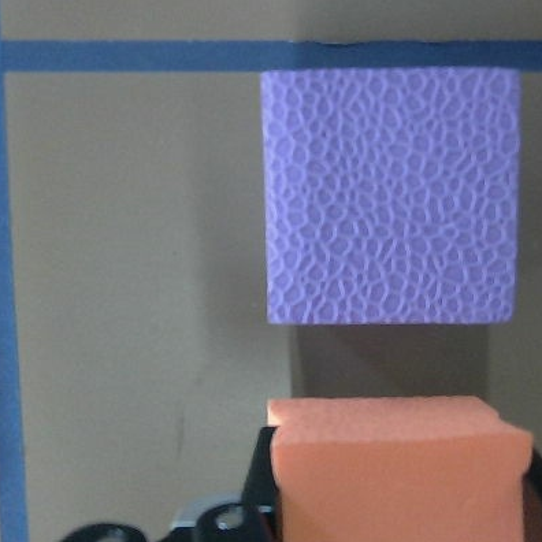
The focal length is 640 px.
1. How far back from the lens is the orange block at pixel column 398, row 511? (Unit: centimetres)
15 cm
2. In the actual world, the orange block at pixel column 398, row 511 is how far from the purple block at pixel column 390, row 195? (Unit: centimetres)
7 cm
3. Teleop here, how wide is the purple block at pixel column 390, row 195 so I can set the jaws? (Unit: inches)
2 in
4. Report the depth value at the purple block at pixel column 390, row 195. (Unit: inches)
6 in
